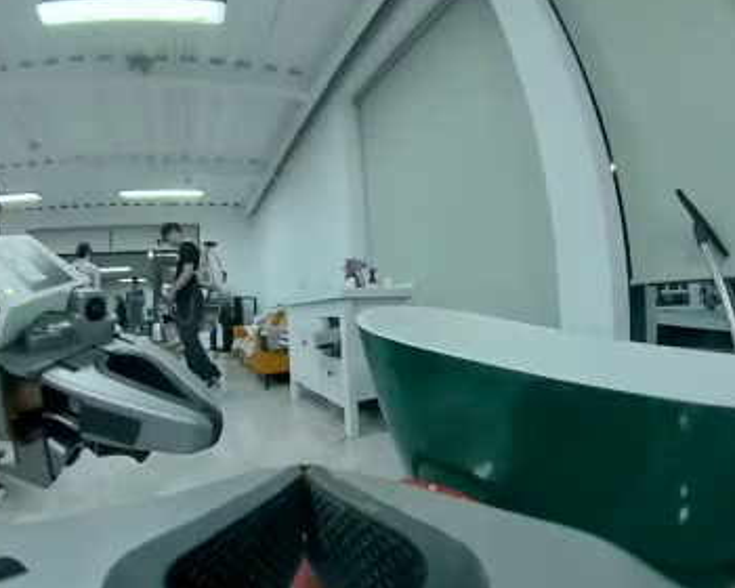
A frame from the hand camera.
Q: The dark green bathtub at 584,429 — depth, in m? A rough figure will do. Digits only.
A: 0.5
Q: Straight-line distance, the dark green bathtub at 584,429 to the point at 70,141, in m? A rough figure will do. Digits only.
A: 4.9
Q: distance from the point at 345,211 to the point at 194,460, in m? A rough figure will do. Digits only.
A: 2.1
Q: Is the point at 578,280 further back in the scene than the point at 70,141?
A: no
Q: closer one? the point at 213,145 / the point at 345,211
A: point at 345,211
